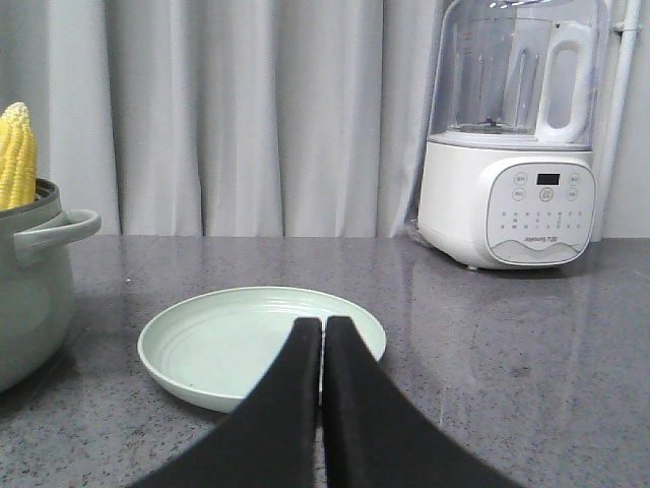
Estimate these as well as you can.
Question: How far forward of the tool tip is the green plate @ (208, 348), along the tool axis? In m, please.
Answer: Still 0.266 metres.

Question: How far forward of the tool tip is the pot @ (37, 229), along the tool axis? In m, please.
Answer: Still 0.232 metres.

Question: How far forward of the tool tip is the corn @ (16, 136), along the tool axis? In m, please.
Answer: Still 0.313 metres.

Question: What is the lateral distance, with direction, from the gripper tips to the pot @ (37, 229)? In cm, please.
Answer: Best guess: 19.9 centimetres to the left.

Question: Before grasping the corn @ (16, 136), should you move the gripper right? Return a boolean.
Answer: False

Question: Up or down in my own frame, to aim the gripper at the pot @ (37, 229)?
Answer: To aim directly at the pot @ (37, 229), the end effector must shift, in its own frame, down.

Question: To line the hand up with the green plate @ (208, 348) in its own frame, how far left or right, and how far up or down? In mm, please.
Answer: Move 97 millimetres to the left and 180 millimetres down.

